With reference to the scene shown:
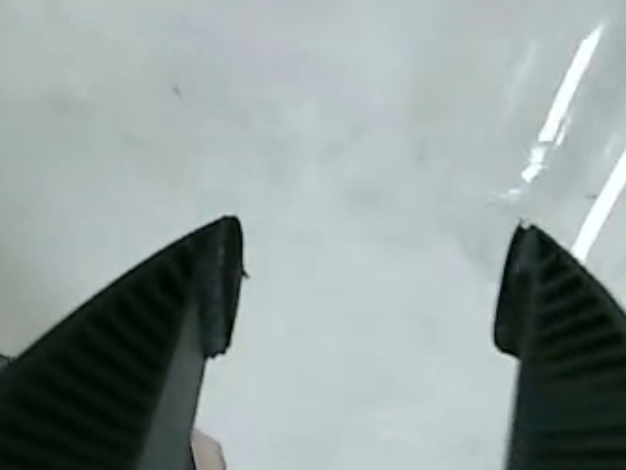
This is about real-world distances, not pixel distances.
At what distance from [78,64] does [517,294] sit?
119mm

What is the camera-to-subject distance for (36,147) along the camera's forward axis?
20.4cm

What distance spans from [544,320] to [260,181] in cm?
10.6

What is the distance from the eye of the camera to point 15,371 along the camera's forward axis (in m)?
0.100

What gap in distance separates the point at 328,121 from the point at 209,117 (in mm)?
28

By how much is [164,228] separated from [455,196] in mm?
73

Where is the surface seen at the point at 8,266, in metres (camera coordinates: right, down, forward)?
(-0.080, 0.008, 0.224)

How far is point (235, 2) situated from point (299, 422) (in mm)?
125

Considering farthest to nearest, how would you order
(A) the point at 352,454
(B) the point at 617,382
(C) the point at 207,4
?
(A) the point at 352,454 → (C) the point at 207,4 → (B) the point at 617,382

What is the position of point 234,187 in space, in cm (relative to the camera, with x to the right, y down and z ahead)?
(-1.9, -1.2, 20.7)

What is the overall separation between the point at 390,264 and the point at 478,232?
0.024m

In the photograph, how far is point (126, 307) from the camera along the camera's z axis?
0.113m

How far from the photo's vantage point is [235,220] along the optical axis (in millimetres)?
136

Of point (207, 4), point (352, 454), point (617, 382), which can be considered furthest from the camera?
point (352, 454)

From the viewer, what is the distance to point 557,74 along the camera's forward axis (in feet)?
0.611

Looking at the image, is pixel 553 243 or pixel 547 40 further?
pixel 547 40

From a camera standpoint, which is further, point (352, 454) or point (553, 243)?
point (352, 454)

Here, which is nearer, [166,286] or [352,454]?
[166,286]

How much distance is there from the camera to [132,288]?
11.7cm

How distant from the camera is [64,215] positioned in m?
0.214

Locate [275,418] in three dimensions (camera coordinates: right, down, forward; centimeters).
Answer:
(-1.1, 5.2, 25.0)

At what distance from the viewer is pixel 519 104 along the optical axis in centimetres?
19.1

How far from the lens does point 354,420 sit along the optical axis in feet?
0.815
